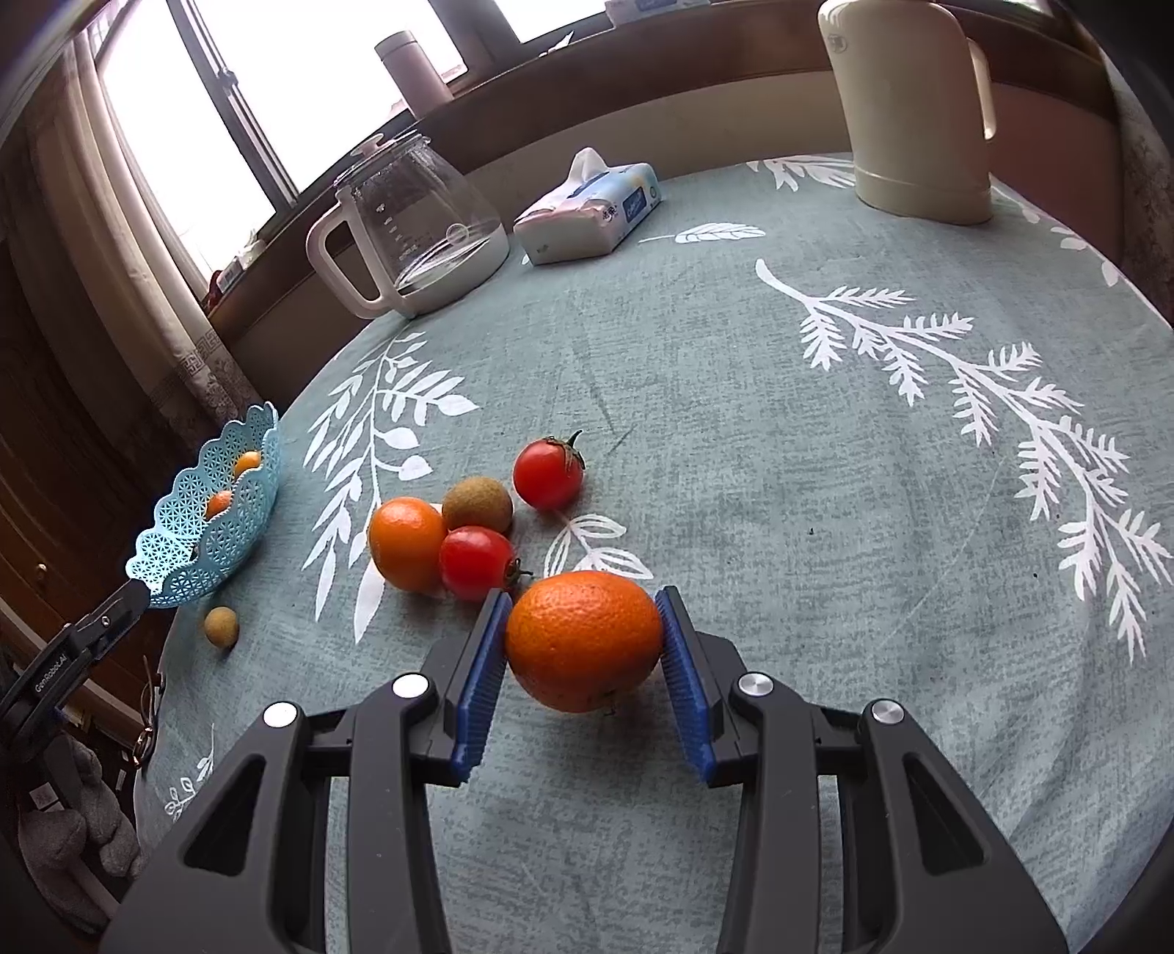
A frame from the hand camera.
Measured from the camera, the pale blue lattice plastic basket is 23.1 cm away.
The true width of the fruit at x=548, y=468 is 2.8 cm.
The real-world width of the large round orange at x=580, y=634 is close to 3.7 cm.
